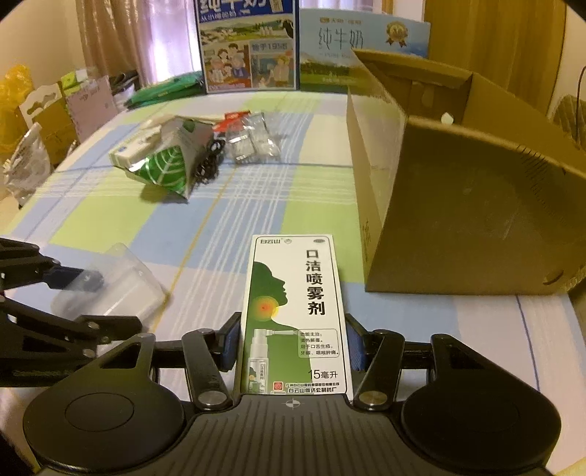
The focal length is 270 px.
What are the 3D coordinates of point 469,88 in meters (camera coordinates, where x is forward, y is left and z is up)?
(0.316, -0.290, 0.269)

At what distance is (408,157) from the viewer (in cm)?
11.6

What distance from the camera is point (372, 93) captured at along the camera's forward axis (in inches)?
6.74

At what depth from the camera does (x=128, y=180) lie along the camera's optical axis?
0.324 metres

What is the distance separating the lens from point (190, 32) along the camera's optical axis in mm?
1089

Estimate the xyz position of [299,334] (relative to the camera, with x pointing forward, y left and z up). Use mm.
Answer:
(124, -4, -37)

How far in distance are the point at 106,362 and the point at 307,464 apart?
6.2 cm

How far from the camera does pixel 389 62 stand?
1.052 ft

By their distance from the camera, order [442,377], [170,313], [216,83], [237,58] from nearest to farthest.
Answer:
[442,377] → [170,313] → [237,58] → [216,83]

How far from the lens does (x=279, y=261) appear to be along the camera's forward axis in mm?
156

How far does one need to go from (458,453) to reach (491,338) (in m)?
0.178

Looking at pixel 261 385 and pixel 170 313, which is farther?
pixel 170 313

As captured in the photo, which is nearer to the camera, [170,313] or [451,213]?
[451,213]

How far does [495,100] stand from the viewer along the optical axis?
25.8cm

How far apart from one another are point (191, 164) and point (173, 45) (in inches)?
58.35

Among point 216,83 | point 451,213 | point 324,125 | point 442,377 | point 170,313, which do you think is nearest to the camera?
point 442,377

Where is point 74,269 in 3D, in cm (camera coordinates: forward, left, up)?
(16.4, 16.8, -1.3)

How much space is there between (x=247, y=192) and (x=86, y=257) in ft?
0.621

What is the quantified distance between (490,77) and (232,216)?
802 mm

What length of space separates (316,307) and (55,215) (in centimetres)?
38.8

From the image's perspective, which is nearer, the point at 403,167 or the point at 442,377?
the point at 442,377

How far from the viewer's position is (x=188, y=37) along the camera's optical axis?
43.89 inches

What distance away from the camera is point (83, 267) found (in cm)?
21.9
